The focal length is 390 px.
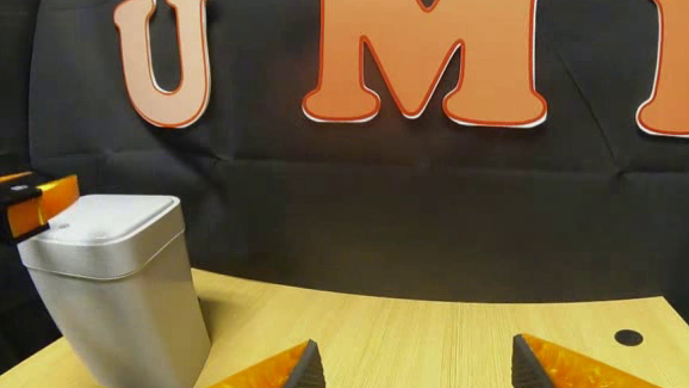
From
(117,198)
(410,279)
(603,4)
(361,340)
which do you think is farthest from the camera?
(410,279)

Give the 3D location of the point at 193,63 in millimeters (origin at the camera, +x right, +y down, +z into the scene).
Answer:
(-270, -248, 593)

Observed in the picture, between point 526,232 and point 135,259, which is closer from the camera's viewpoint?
point 135,259

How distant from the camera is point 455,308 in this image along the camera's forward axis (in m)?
0.662

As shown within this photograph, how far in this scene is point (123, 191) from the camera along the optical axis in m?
0.796

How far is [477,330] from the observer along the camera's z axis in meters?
0.587

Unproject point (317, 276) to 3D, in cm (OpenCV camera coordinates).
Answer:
(-5.5, 18.2, 73.2)

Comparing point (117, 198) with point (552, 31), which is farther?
point (117, 198)

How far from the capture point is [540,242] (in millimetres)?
567

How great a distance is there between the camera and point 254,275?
0.783 metres

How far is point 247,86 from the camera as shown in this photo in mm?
587

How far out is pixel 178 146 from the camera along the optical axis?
2.247 feet

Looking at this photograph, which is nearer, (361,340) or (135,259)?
(135,259)

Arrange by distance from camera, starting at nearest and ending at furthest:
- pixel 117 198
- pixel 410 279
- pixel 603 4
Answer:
pixel 603 4, pixel 117 198, pixel 410 279

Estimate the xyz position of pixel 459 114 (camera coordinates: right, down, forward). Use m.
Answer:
(0.159, -0.127, 0.506)

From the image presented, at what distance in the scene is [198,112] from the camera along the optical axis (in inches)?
24.77

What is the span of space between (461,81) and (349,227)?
1.081 feet

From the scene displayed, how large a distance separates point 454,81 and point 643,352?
577 mm

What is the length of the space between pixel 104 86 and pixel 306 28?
518mm

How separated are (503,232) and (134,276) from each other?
53.8cm

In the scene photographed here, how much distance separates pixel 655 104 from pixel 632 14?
156 mm

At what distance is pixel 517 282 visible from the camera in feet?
2.013

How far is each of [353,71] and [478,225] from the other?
33.4 centimetres
